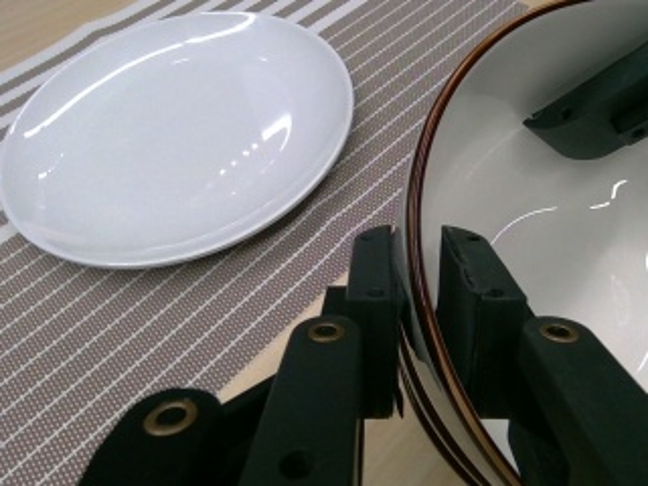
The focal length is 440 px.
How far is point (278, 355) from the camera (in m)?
0.20
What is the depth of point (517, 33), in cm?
9.6
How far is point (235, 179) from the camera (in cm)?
24.3
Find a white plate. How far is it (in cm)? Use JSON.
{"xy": [177, 136], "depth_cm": 26.3}
